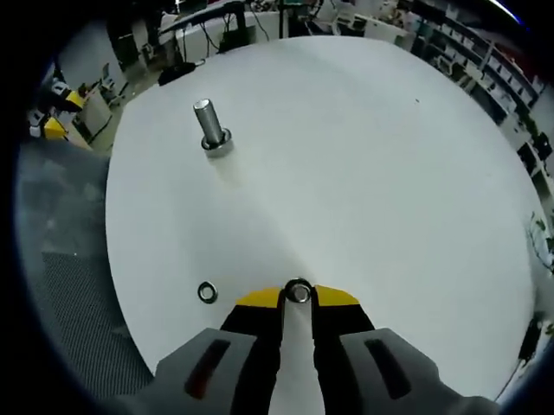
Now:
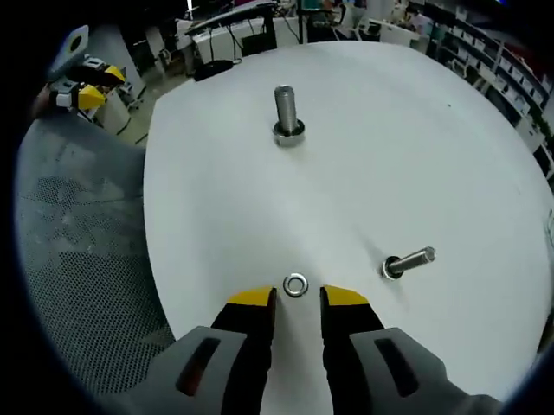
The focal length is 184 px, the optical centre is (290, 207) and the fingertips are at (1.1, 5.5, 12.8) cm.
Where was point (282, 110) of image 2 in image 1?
[205, 124]
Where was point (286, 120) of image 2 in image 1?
[210, 133]
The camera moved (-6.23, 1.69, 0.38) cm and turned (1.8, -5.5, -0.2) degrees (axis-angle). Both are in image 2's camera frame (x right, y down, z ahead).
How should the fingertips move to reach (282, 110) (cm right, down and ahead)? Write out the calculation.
Same point in image 1: (205, 124)
Lens distortion: too large to triangulate
Depth by eye ≈ 16.4 cm
Right of the camera ≈ -0.8 cm
Down from the camera ≈ -9.6 cm
Offset = (right, down, depth) - fingertips = (-0.8, -9.6, 16.4) - (1.1, 5.5, 12.8) = (-1.9, -15.1, 3.6) cm
Would the fingertips close on that exact spot? no
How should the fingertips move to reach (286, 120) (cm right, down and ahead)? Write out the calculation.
Same point in image 1: (210, 133)
Lens distortion: too large to triangulate
Depth by eye ≈ 17.5 cm
Right of the camera ≈ -0.4 cm
Down from the camera ≈ -9.0 cm
Offset = (right, down, depth) - fingertips = (-0.4, -9.0, 17.5) - (1.1, 5.5, 12.8) = (-1.5, -14.5, 4.7) cm
Would the fingertips close on that exact spot? no
